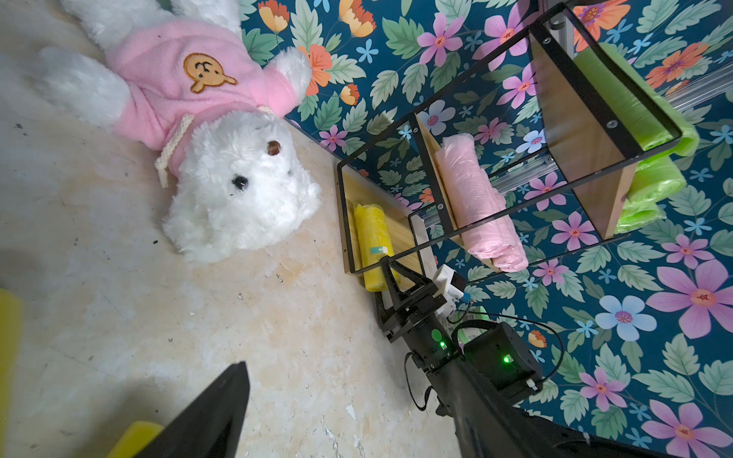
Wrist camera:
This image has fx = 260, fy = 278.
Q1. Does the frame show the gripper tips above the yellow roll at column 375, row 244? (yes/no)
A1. No.

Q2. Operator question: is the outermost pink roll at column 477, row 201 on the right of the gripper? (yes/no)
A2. Yes.

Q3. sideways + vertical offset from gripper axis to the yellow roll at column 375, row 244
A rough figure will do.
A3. Right 35mm, down 120mm.

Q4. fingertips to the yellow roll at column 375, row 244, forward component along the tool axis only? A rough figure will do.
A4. 304mm.

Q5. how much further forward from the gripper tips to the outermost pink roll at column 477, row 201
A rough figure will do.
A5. 245mm.

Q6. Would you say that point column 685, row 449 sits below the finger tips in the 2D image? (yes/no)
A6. Yes.

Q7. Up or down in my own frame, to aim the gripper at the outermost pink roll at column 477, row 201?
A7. Down.

